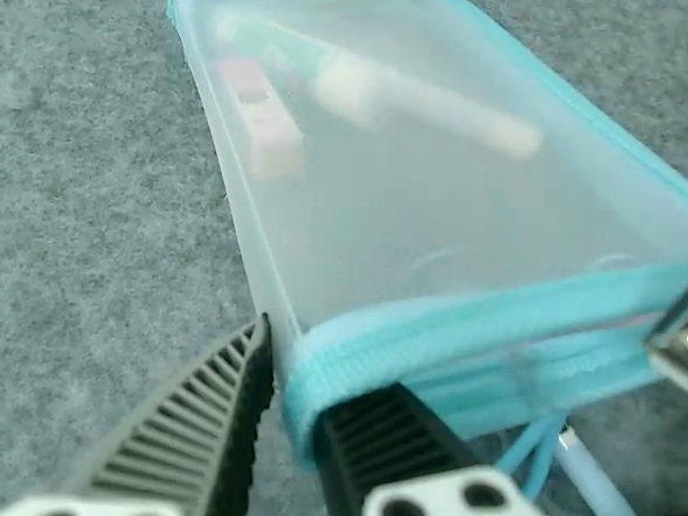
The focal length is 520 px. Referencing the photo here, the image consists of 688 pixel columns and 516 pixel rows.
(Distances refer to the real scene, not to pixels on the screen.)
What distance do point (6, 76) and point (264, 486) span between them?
7.71 inches

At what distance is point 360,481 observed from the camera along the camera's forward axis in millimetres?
79

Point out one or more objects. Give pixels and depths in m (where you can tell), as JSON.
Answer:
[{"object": "small pink-and-white block", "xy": [263, 123], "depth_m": 0.203}, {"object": "pouch", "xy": [429, 228], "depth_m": 0.190}, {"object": "white pen", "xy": [429, 102]}]

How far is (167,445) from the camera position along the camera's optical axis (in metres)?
0.087

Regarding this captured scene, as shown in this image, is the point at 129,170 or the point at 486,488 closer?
the point at 486,488

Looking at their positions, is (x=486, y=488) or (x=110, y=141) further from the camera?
(x=110, y=141)

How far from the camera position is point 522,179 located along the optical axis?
0.204m

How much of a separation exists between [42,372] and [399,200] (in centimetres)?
13.9

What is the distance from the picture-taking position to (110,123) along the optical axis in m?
0.213

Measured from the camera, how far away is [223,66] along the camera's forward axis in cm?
21.6

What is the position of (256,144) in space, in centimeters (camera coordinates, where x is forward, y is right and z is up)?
(19.8, -3.3, 4.3)

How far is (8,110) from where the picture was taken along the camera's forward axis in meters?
0.213

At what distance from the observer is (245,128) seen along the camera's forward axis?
201 millimetres

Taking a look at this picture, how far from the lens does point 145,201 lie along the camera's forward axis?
0.202 metres

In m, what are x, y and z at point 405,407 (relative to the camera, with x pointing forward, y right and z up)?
(0.096, 0.011, -0.028)

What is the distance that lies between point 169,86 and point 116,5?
50mm

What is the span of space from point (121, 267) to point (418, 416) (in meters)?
0.140

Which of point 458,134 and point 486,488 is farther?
point 458,134
